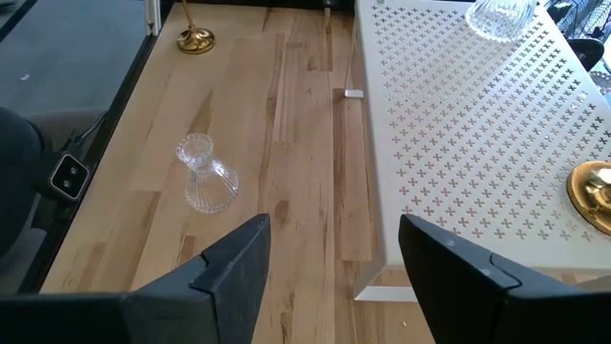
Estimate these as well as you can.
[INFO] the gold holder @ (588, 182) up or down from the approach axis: down
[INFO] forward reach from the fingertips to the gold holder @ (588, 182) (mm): 123
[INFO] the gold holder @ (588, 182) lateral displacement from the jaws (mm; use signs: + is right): +204
